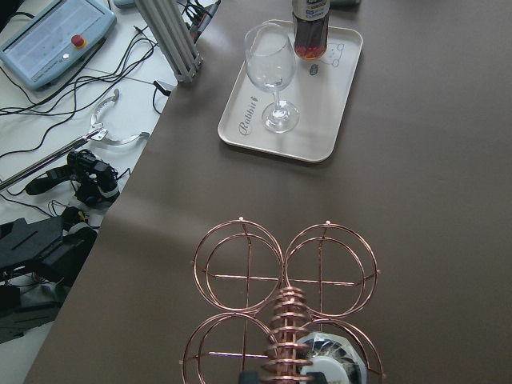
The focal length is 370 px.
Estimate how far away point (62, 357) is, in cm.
60.3
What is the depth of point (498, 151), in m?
0.610
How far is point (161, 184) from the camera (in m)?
0.691
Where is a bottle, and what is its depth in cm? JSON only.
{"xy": [310, 12], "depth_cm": 61.4}
